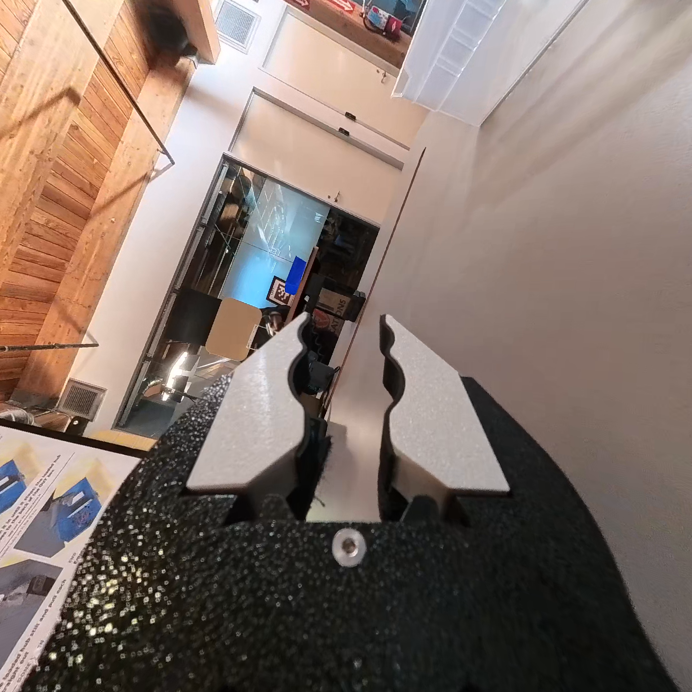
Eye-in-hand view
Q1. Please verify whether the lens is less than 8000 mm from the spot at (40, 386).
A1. Yes.

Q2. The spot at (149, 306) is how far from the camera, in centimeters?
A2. I'd estimate 360 cm.

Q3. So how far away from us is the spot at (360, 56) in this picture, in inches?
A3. I'd say 160 in.

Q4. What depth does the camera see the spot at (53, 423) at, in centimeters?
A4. Depth: 319 cm.

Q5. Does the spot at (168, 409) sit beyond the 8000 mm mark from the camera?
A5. No.

